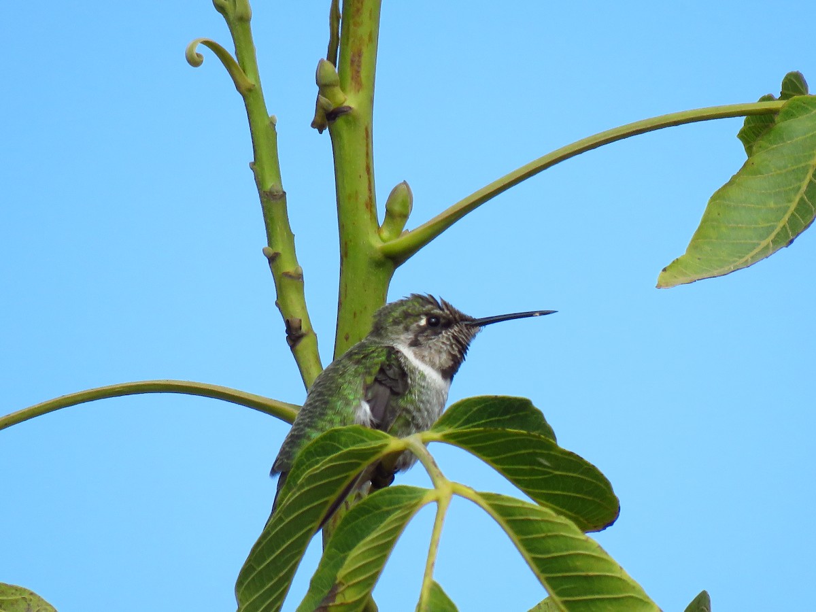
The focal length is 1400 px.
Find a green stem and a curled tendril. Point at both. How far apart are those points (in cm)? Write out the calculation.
Green stem: at (552, 159), depth ≈ 26.0 cm
Curled tendril: at (224, 60), depth ≈ 28.3 cm
Difference across the image ≈ 6.8 cm
Depth difference = 28.3 - 26.0 = 2.3 cm
Distance = sqrt(difference across the image^2 + depth difference^2) = sqrt(6.8^2 + 2.3^2) = 7.2 cm
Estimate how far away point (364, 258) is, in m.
0.275
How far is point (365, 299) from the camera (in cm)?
27.5
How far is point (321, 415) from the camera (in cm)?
34.4
